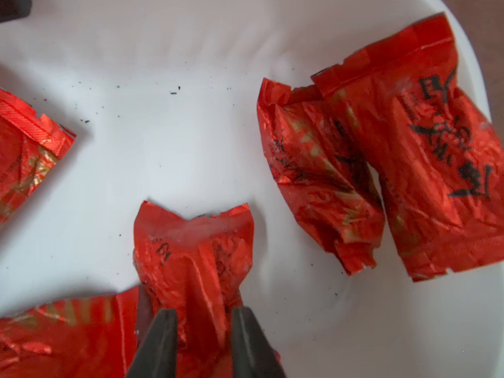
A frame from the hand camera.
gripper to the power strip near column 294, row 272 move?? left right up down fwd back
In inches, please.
not visible
Where in the image can you see a red crinkly foil tea bag?
column 195, row 257
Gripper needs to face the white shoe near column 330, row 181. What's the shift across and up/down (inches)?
not in view
